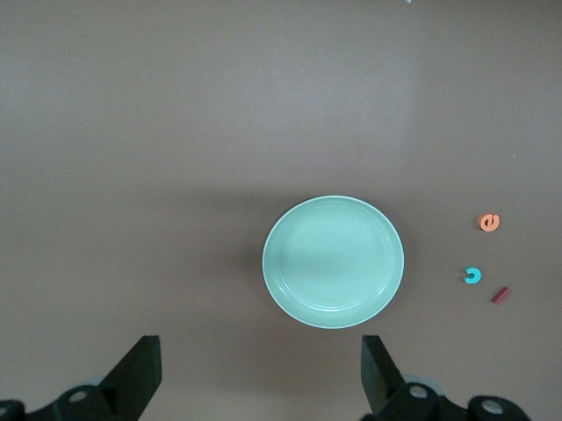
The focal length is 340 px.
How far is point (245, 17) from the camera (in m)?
0.438
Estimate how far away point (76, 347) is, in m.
0.553
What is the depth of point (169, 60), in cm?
45.3
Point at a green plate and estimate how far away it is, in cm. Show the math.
Location: (332, 263)
Edges: (262, 262), (403, 262)
Size in pixels = 403 − 262 = 141 px
Actual size ≈ 19.6 cm
Depth = focal length × actual size / size in pixels = 340 × 19.6 / 141 = 47.3 cm
